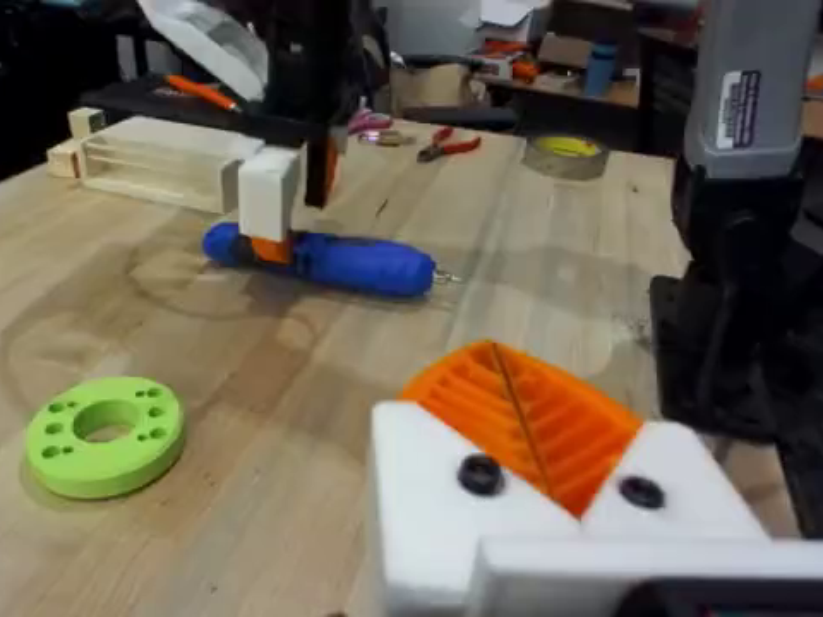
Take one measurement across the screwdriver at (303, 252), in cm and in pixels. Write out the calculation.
Actual span ≈ 20.6 cm
Edges: (206, 233), (435, 278)
Span in the image = √((435 − 206)² + (278 − 233)²) = 233 px
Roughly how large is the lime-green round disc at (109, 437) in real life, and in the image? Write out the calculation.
Actual span ≈ 8.7 cm
Edges: (26, 437), (182, 437)
Span in the image = 182 − 26 = 156 px
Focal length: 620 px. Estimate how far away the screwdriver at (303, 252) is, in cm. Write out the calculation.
Distance = focal length × actual span ÷ span in the image = 620 × 20.6 ÷ 233 = 54.8 cm
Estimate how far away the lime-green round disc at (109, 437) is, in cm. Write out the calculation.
Distance = focal length × actual span ÷ span in the image = 620 × 8.7 ÷ 156 = 34.6 cm
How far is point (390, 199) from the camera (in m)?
0.715
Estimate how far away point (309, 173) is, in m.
0.493
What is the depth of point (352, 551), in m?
0.325
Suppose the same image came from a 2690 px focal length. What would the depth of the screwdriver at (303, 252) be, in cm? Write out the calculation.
Distance = focal length × actual span ÷ span in the image = 2690 × 20.6 ÷ 233 = 237.8 cm
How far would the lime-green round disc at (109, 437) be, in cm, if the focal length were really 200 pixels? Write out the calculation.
Distance = focal length × actual span ÷ span in the image = 200 × 8.7 ÷ 156 = 11.2 cm
